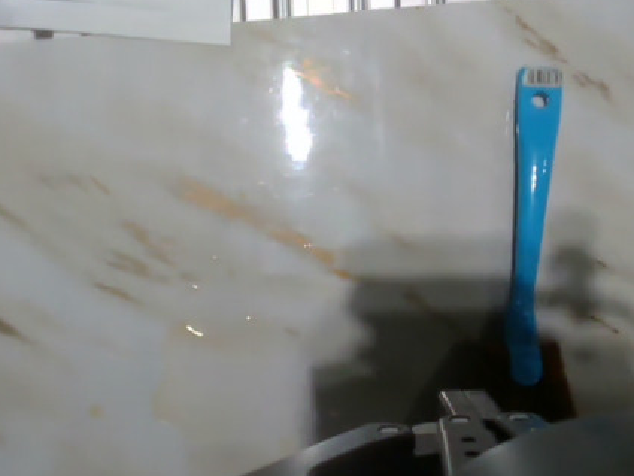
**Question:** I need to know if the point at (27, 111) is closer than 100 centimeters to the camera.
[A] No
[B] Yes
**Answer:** B

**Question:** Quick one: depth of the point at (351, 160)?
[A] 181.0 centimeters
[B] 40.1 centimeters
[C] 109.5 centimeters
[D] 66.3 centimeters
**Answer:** B

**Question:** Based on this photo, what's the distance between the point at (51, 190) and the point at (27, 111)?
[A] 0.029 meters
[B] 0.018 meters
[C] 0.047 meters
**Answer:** C

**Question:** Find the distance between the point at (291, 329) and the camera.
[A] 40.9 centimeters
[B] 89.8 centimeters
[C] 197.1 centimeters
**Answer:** A

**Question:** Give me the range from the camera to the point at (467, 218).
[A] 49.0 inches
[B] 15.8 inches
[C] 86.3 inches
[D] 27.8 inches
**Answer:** B

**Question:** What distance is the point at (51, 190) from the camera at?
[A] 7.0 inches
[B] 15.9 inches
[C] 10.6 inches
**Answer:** B

